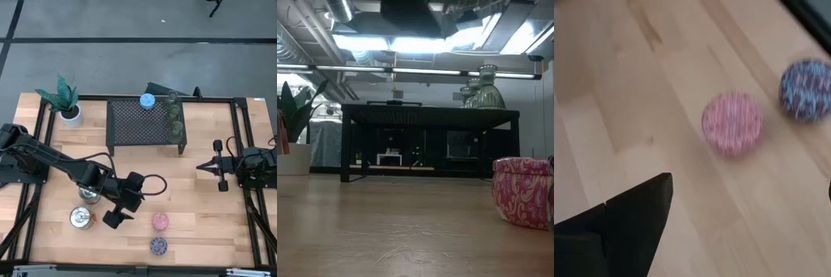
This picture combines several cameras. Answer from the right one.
Operator: In which lateral direction, left or right, does the purple holder @ (810, 89) sit relative to the gripper?
Robot: right
Operator: I need the distance between the fingertips and the pink holder @ (732, 124). Answer in mm.
Robot: 142
Operator: gripper pushed 200 millimeters where it points... still short of the purple holder @ (810, 89)? Return a boolean.
Robot: false
